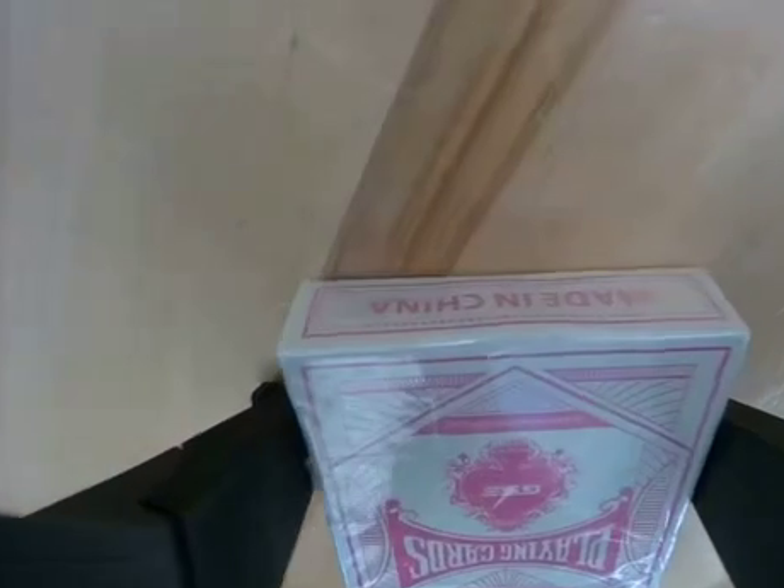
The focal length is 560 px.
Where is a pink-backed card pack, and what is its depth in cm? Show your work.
Location: (508, 399)
Opposite edges: (314, 453), (711, 438)
Size in the image = sqrt((711 - 314)^2 + (453 - 438)^2) = 397 px
Physical size ≈ 6.2 cm
Distance = focal length * physical size / size in the image = 560 * 6.2 / 397 = 8.7 cm
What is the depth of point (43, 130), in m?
0.069
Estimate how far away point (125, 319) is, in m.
0.087
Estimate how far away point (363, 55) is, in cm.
6.4
